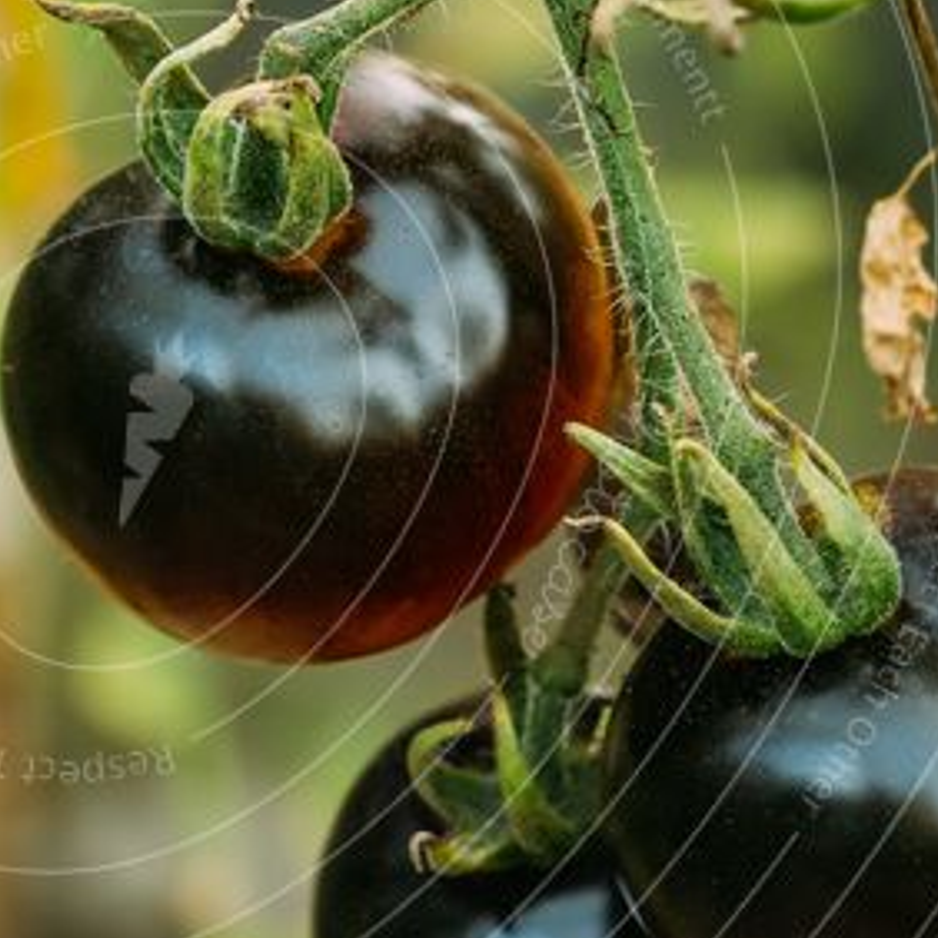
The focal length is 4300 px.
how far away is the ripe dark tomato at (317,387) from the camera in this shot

About 16.4 in

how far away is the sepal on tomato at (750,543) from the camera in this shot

About 15.8 in

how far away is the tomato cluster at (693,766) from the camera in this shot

About 16.1 in

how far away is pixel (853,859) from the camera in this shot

About 16.0 in

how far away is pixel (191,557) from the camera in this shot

About 16.7 in

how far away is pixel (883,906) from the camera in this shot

About 16.0 in

